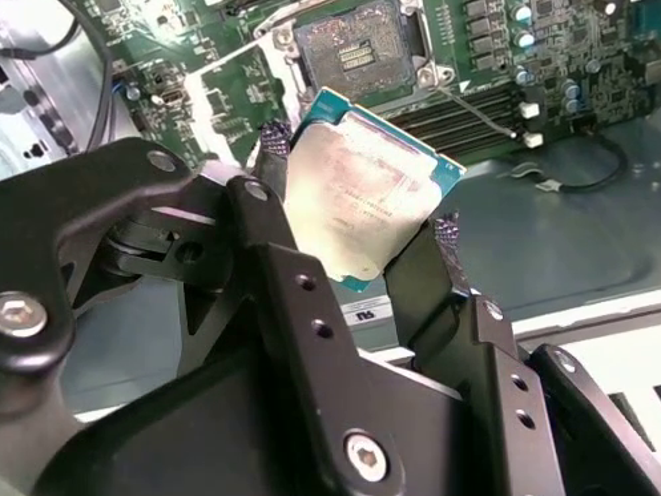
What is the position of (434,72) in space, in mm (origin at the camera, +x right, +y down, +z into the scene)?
(60, -101, 304)

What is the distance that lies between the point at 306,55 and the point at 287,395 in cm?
26.2

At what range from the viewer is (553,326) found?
22.3 centimetres

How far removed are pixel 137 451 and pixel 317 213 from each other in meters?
0.096

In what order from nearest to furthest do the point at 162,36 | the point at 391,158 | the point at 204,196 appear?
1. the point at 204,196
2. the point at 391,158
3. the point at 162,36

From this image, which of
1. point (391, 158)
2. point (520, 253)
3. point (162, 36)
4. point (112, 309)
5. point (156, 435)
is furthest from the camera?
point (112, 309)

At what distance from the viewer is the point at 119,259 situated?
0.322 ft

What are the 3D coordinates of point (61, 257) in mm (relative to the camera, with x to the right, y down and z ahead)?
(-40, 1, 77)

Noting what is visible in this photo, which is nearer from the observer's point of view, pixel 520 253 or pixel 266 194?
pixel 266 194

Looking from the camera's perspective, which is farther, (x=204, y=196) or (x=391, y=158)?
(x=391, y=158)

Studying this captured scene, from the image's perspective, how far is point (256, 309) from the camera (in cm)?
8.6

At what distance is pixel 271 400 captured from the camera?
2.84 inches

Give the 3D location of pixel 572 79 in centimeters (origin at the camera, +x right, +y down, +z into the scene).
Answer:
(14.2, -9.9, 31.1)

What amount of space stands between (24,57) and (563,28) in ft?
1.037

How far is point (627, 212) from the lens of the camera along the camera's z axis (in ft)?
0.886

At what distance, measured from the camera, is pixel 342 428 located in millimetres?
65

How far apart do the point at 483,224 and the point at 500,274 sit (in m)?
0.047

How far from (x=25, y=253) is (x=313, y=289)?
1.69 inches

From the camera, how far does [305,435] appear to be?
0.064 meters

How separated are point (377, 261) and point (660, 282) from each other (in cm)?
14.5

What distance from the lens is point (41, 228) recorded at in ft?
0.242

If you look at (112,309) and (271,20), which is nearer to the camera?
(271,20)

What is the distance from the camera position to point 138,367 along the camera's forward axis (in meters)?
0.280
